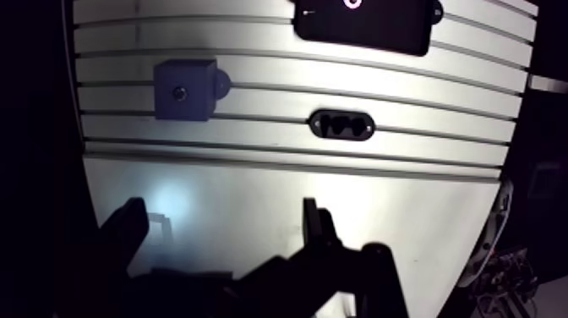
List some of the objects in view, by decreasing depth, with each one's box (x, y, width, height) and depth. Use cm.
1. black oval socket: [308, 109, 67, 32]; 47.2 cm
2. black rectangular device: [294, 0, 141, 56]; 42.6 cm
3. purple box: [154, 60, 77, 62]; 40.2 cm

